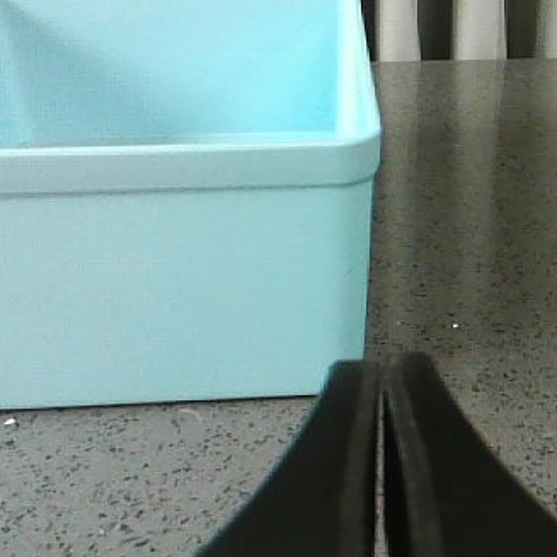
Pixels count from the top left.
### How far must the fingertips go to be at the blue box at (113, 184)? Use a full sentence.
The blue box at (113, 184) lies roughly 6.7 inches from the fingertips.

